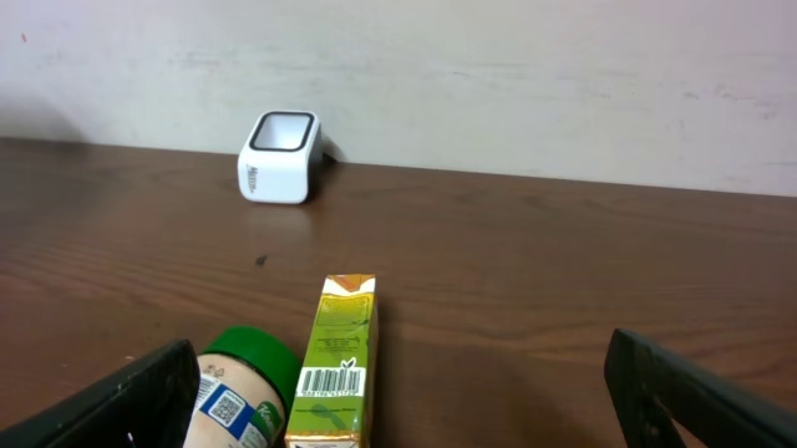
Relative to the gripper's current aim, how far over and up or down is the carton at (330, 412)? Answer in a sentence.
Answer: Correction is 3.3 cm left and 10.3 cm down.
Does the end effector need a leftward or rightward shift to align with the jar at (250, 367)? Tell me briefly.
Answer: Left, that's it.
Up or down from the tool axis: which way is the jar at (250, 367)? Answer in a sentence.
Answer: Go down.
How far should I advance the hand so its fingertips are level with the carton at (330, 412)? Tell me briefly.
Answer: Still 7.5 cm.
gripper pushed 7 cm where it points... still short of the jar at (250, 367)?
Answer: Yes.
